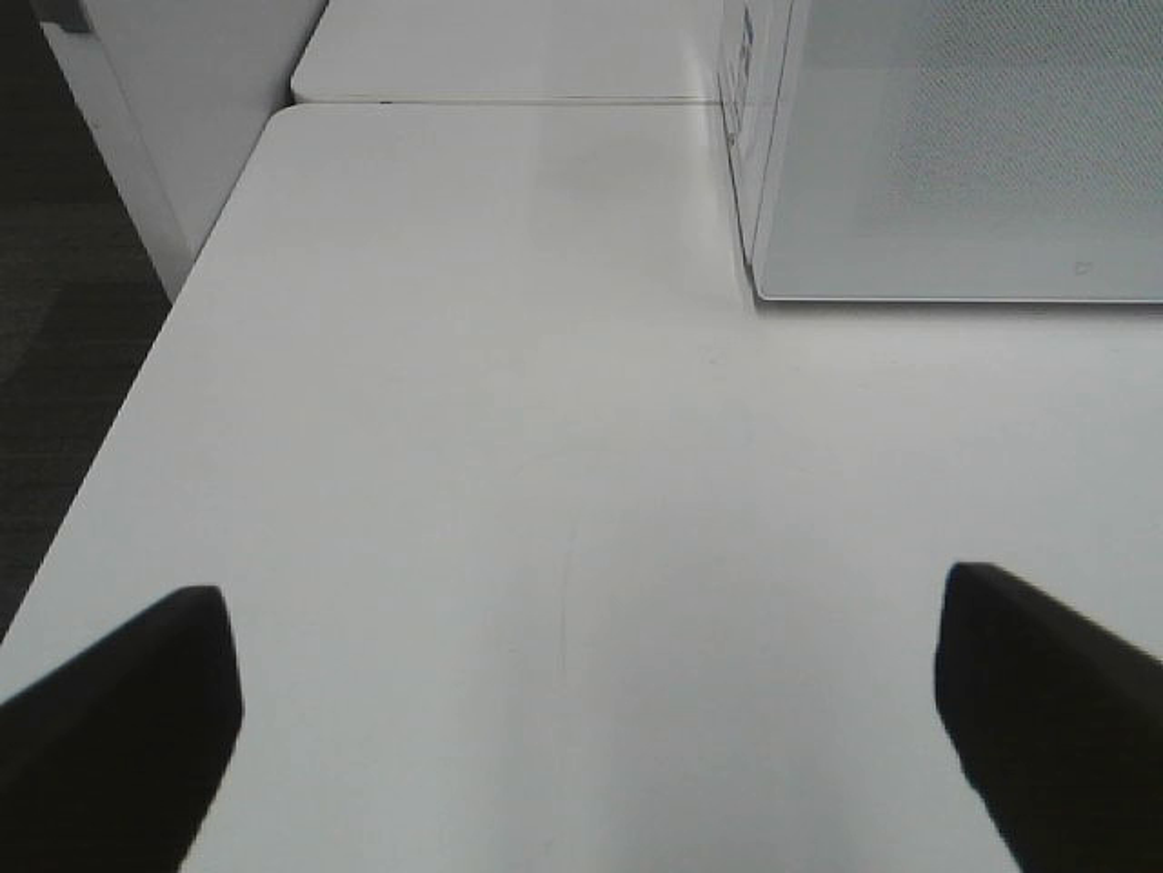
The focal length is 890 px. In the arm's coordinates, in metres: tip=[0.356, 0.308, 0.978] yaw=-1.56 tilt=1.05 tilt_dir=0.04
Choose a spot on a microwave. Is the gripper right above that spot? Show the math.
Microwave: pixel (945, 166)
Where the gripper would land: below the picture
Gap right in the picture ≈ 0.180 m
Gap up in the picture ≈ 0.321 m
Picture right, in the arm's axes = (cos(yaw), sin(yaw)) = (cos(-1.56), sin(-1.56)) = (0.011, -1.000)
Picture up, in the arm's axes = (-sin(yaw), cos(yaw)) = (1.000, 0.011)
Move = gap right × picture right + gap up × picture up = 0.180 × (0.011, -1.000) + 0.321 × (1.000, 0.011) = (0.323, -0.176) m
Target = tip + move = (0.356, 0.308) + (0.323, -0.176) = (0.679, 0.132) m
Distance to move = √(0.323² + (-0.176)²) = 0.368 m
Lined up (within 0.02 m)? 0.368 ≥ 0.02, so no
